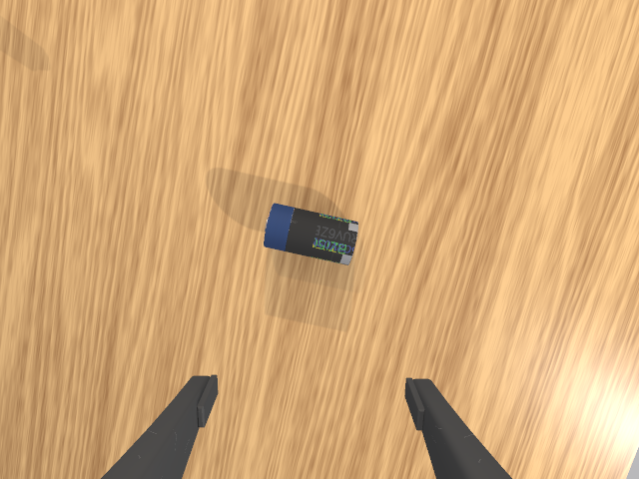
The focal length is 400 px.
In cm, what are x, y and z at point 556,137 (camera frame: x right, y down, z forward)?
(13.9, -6.0, 23.3)

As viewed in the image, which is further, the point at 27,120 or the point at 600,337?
the point at 600,337

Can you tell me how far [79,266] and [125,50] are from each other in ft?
0.43

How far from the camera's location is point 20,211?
0.792 ft

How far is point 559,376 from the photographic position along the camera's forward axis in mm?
257

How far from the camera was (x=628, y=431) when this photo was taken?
0.26m

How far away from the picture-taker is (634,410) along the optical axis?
0.855 ft

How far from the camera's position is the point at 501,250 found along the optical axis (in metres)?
0.24

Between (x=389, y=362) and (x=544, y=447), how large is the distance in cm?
12.1

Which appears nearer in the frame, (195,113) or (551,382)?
(195,113)

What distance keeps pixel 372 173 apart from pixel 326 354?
118mm

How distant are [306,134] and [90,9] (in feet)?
0.45

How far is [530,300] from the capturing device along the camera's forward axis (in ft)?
0.82

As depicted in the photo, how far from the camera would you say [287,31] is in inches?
8.84

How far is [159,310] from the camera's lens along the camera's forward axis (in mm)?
251

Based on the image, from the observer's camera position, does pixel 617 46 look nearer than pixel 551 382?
Yes

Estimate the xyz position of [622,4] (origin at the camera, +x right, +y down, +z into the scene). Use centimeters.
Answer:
(16.9, -13.1, 22.2)
